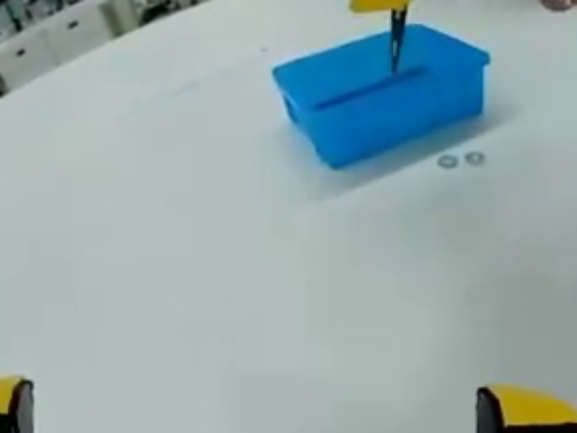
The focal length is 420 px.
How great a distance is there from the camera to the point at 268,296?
0.253 metres

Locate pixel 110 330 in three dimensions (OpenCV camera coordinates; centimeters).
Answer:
(-11.7, 7.8, 25.8)

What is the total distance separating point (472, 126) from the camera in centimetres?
32.8

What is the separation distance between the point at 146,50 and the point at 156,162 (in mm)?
483

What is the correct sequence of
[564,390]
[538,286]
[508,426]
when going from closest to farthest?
[508,426] < [564,390] < [538,286]

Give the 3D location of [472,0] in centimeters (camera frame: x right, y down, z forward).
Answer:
(30.2, -33.8, 56.9)

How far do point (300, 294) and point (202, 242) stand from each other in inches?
3.63

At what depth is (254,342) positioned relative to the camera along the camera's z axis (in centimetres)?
23.1

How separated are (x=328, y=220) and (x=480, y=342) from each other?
0.134 meters

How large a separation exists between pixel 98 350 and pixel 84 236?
13.3 cm

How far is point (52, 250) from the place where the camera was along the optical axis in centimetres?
33.9

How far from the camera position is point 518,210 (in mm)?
250

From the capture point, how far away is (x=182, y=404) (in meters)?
0.208

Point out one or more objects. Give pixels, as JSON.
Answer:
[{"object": "blue container", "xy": [376, 92]}]

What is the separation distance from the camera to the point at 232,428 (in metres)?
0.193

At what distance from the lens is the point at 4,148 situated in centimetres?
59.0

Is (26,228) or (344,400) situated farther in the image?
(26,228)
